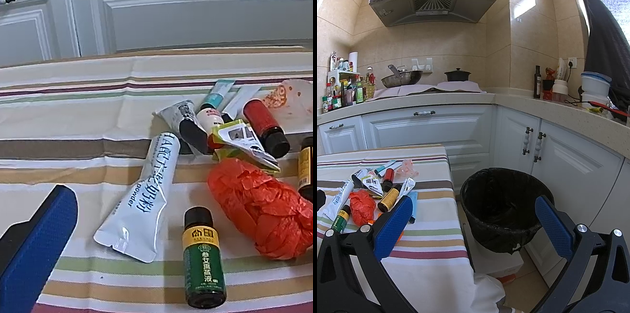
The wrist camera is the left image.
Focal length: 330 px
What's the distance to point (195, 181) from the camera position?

approximately 0.268 meters

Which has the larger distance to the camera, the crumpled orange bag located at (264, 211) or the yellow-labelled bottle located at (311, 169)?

the yellow-labelled bottle

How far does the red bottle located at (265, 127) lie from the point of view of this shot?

approximately 0.285 meters

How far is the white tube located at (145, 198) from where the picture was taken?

approximately 0.235 meters

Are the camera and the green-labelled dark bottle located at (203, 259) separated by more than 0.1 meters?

yes

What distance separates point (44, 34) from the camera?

approximately 0.751 meters

